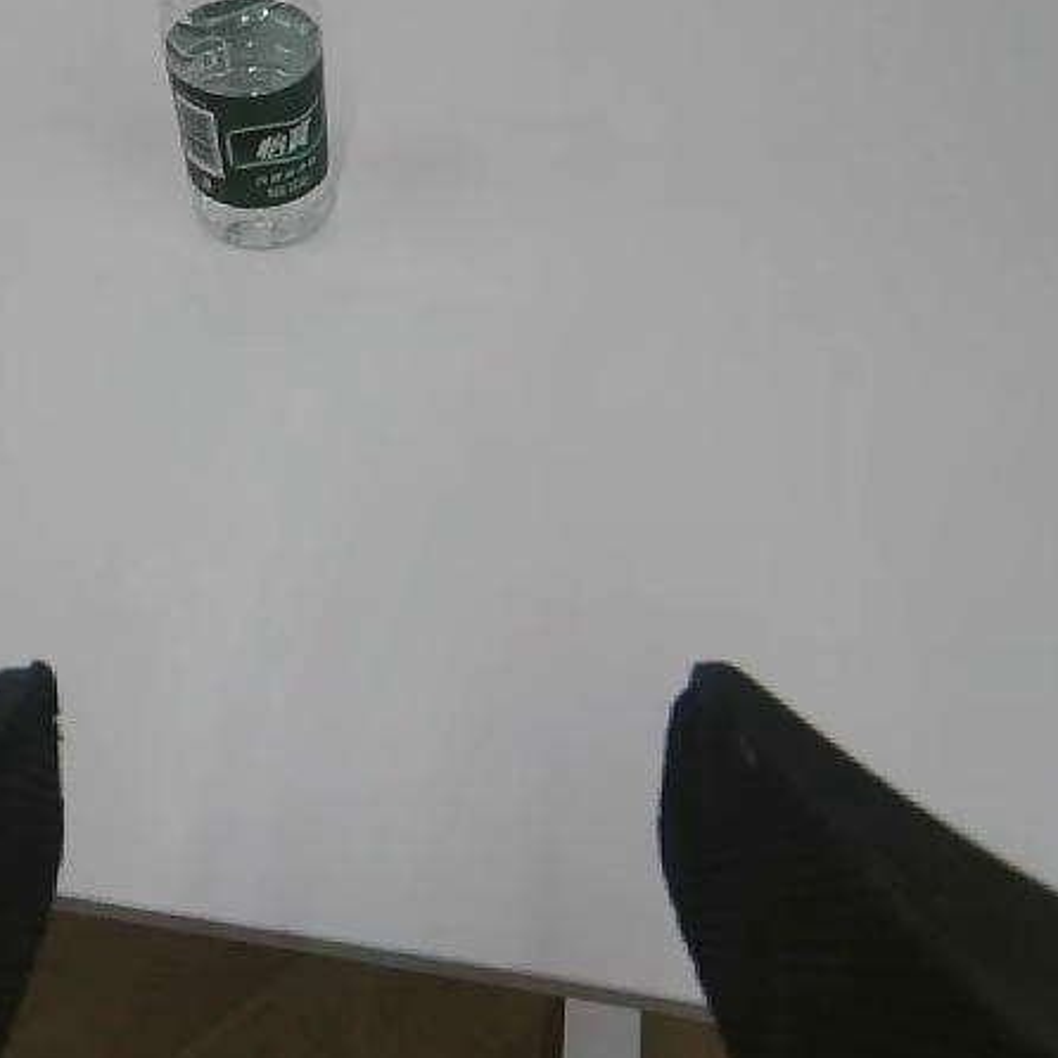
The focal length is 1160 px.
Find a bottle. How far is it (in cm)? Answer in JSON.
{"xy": [243, 15], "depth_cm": 40.5}
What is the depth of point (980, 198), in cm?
50.2
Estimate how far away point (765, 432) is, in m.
0.427
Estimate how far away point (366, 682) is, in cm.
36.8
